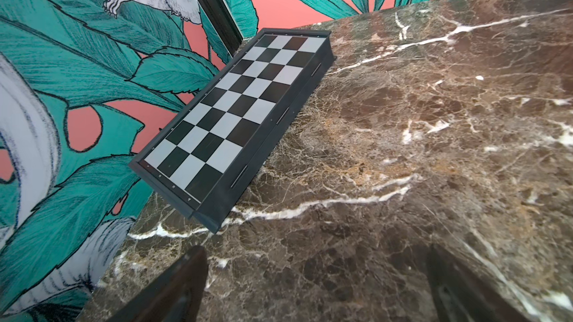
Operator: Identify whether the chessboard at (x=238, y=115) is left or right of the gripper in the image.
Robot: Left.
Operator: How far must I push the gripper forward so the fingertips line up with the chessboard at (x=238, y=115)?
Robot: 6.2 inches.
